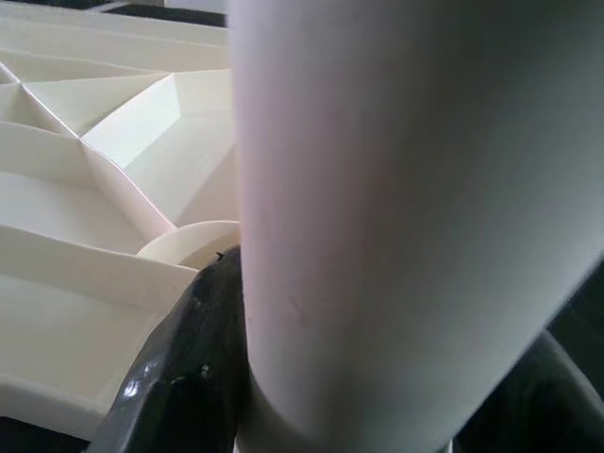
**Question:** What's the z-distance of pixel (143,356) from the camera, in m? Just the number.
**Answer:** 0.060

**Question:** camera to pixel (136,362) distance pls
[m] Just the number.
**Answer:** 0.062

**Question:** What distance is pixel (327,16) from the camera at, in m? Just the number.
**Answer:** 0.045

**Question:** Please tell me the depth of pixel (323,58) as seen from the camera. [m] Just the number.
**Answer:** 0.048

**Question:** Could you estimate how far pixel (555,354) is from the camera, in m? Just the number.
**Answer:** 0.062

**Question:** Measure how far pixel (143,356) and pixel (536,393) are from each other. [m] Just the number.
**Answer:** 0.062

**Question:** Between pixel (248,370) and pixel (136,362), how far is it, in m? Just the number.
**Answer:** 0.018

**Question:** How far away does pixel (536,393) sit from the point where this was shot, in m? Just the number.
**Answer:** 0.059

